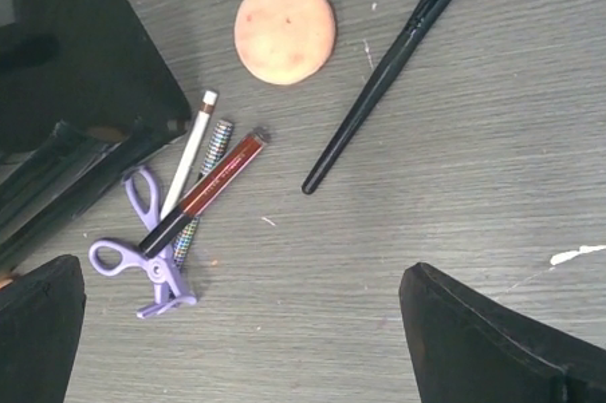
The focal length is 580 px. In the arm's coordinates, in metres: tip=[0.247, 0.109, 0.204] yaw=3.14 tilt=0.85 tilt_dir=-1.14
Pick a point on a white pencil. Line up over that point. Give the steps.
White pencil: at (189, 154)
Going straight down, the gripper lands at: (393, 199)
Gap right in the image: about -0.126 m
Gap up in the image: about 0.024 m
Image right, in the arm's axes = (cos(yaw), sin(yaw)) = (cos(3.14), sin(3.14)) = (-1.000, 0.002)
Image up, in the arm's axes = (-sin(yaw), cos(yaw)) = (-0.002, -1.000)
Move = gap right * image right + gap up * image up = -0.126 * (-1.000, 0.002) + 0.024 * (-0.002, -1.000) = (0.126, -0.024) m
Target = tip + move = (0.247, 0.109) + (0.126, -0.024) = (0.373, 0.085) m
Distance to move = sqrt(0.126^2 + (-0.024)^2) = 0.128 m
Lined up already (within 0.02 m)? 0.128 >= 0.02, so no
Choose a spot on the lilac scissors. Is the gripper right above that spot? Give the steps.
Lilac scissors: at (173, 295)
Going straight down, the gripper lands at: (393, 199)
Gap right in the image: about -0.137 m
Gap up in the image: about -0.067 m
Image right, in the arm's axes = (cos(yaw), sin(yaw)) = (cos(3.14), sin(3.14)) = (-1.000, 0.002)
Image up, in the arm's axes = (-sin(yaw), cos(yaw)) = (-0.002, -1.000)
Move = gap right * image right + gap up * image up = -0.137 * (-1.000, 0.002) + (-0.067) * (-0.002, -1.000) = (0.137, 0.067) m
Target = tip + move = (0.247, 0.109) + (0.137, 0.067) = (0.384, 0.176) m
Distance to move = sqrt(0.137^2 + 0.067^2) = 0.153 m
Lined up (within 0.02 m)? 0.153 >= 0.02, so no
